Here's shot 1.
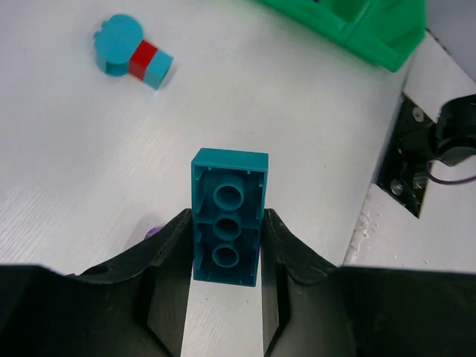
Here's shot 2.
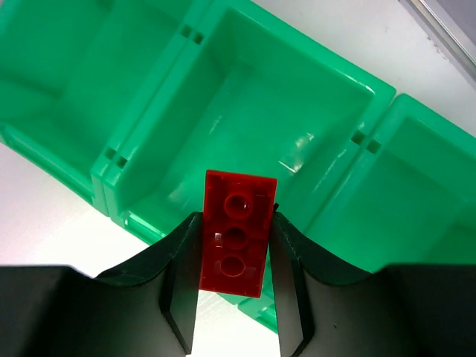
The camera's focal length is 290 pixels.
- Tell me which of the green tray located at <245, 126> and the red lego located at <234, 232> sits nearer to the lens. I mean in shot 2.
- the red lego
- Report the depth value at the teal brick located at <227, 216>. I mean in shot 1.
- about 12.5 centimetres
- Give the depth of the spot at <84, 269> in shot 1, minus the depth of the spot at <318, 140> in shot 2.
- 5.5 centimetres
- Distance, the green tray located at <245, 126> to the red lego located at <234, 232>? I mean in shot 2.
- about 12.9 centimetres
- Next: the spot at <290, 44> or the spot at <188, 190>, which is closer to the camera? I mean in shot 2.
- the spot at <290, 44>
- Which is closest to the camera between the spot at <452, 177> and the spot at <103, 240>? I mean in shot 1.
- the spot at <103, 240>
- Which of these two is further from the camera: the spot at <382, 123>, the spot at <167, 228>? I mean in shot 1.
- the spot at <382, 123>
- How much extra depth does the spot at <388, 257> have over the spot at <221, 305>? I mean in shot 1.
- about 12.6 centimetres
